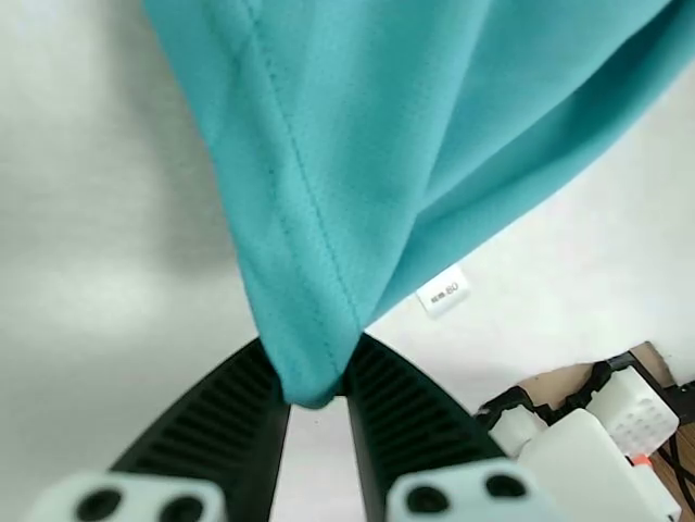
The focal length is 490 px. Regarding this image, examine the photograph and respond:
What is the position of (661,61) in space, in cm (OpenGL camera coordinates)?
(8.1, 5.1, -12.6)

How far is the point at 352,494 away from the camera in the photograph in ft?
0.809

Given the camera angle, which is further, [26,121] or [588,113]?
[588,113]

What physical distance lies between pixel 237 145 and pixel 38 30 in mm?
49

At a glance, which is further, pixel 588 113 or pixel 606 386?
pixel 606 386

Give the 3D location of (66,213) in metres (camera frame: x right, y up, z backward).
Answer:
(-0.072, 0.012, -0.127)

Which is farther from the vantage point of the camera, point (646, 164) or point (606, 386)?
point (606, 386)

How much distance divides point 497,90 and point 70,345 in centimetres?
14.2

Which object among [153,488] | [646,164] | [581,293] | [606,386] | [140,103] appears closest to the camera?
[153,488]

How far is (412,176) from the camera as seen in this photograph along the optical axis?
0.355ft

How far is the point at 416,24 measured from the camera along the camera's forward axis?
0.097 m

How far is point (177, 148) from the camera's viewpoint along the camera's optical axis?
124 millimetres

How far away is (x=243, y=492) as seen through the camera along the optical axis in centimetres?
8.0

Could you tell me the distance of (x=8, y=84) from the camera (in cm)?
10.7

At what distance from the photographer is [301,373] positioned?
112 mm

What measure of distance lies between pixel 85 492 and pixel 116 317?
86 mm

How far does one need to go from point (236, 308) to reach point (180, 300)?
0.056 feet

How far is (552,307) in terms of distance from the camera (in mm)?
196

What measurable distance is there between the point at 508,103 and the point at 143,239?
102 mm

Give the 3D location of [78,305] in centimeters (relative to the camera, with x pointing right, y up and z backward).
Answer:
(-7.8, -1.3, -14.4)

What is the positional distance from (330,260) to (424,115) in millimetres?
36

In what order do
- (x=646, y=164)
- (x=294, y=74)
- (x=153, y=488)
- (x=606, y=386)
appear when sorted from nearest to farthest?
(x=153, y=488) → (x=294, y=74) → (x=646, y=164) → (x=606, y=386)

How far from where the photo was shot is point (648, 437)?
0.249 metres
